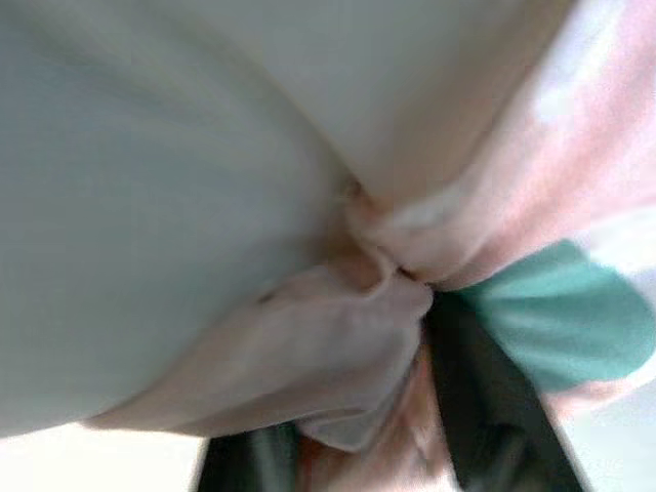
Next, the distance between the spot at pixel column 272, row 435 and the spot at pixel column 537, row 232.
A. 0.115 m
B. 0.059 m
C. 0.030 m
B
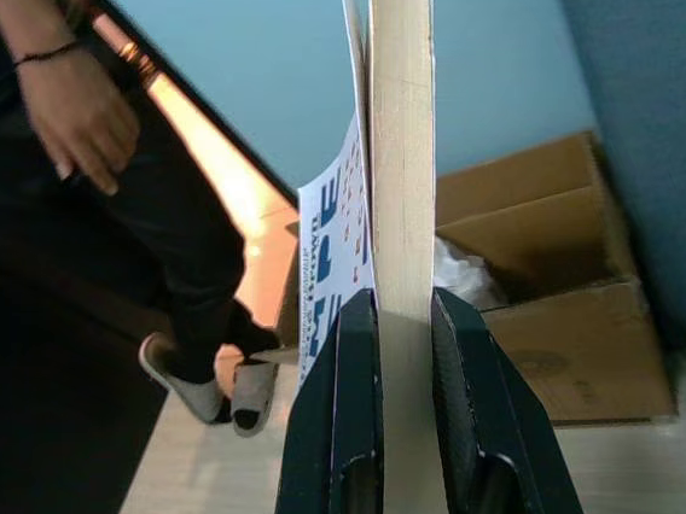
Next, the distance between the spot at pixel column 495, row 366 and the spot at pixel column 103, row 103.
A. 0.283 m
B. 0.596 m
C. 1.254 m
B
